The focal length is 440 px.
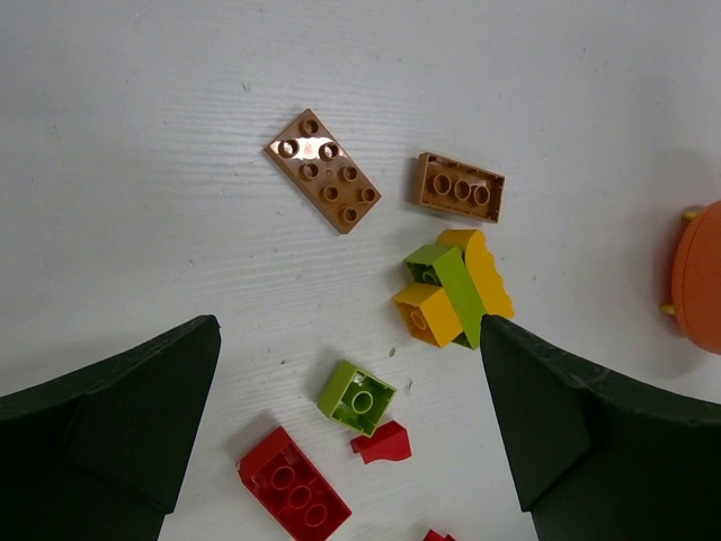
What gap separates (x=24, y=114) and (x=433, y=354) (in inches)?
9.84

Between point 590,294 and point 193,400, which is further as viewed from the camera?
point 590,294

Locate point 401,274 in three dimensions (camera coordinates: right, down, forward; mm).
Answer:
(24, -2, 277)

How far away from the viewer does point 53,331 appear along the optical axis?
19.7 centimetres

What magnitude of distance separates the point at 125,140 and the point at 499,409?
0.20 metres

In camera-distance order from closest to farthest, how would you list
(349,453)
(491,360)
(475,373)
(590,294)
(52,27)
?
(491,360) → (52,27) → (349,453) → (475,373) → (590,294)

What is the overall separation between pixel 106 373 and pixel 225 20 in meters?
0.19

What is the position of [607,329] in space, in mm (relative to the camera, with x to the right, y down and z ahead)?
(209, 45, 374)

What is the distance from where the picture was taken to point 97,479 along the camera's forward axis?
0.276 ft

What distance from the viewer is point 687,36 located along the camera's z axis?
388mm

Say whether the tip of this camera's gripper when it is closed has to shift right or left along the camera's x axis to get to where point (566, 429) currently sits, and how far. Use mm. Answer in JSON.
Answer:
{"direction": "right", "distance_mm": 47}

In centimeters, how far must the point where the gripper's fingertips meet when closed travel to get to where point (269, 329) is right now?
10.4

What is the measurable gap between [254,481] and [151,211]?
14.6 cm

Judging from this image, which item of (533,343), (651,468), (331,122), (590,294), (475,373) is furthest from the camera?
(590,294)

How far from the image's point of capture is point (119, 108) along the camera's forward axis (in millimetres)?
201

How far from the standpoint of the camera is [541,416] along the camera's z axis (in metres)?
0.10

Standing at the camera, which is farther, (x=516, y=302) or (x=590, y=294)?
(x=590, y=294)

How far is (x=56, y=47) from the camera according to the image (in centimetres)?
18.8

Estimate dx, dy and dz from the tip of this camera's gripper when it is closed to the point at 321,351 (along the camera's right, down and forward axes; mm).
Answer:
(-19, 27, 107)

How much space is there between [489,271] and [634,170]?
205 millimetres

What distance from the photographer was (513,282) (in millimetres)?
320

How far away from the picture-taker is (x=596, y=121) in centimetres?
34.5

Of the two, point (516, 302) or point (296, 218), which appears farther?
point (516, 302)

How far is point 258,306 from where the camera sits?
23.8cm

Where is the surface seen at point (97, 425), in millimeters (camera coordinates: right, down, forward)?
(-51, 29, 84)

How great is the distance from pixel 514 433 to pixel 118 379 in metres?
0.10

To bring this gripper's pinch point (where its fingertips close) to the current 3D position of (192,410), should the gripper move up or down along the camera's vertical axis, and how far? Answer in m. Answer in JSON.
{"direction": "down", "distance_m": 0.023}
